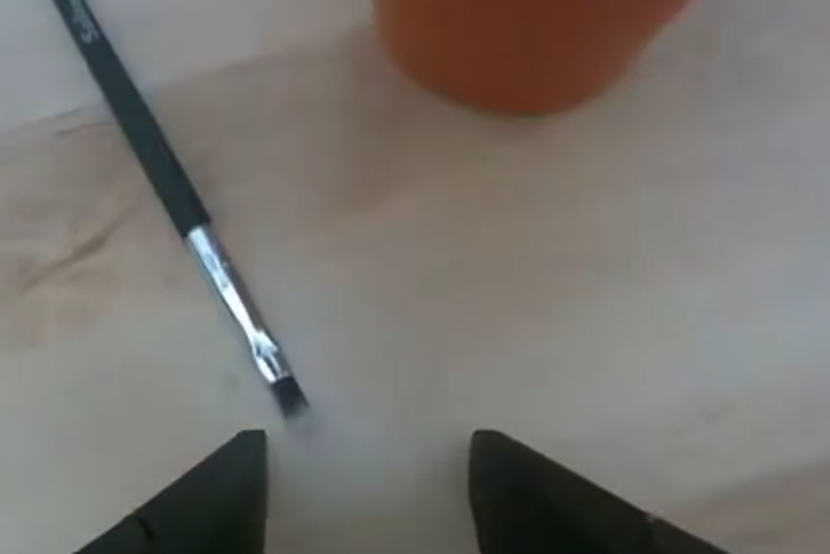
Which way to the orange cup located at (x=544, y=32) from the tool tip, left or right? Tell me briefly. My answer: right.
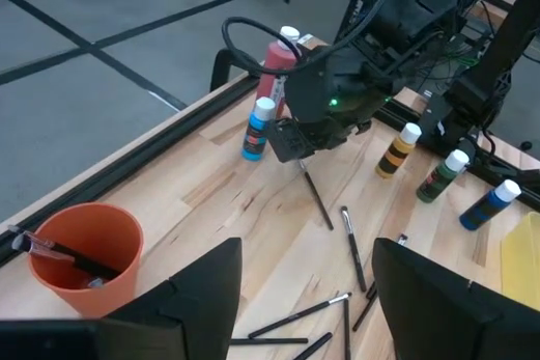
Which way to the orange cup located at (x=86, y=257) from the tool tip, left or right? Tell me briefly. My answer: left.
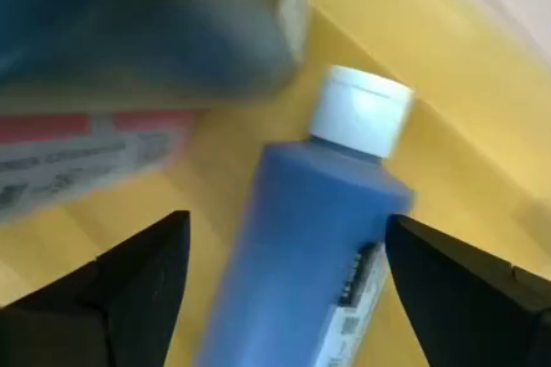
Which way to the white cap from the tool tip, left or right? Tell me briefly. My answer: right.
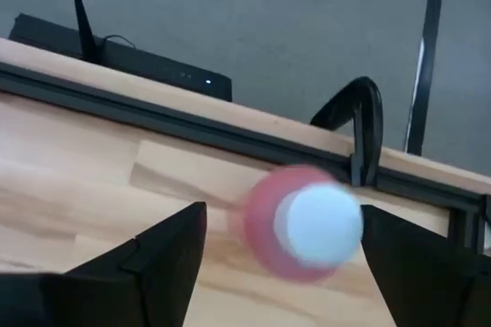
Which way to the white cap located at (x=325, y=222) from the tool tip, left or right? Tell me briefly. My answer: right.
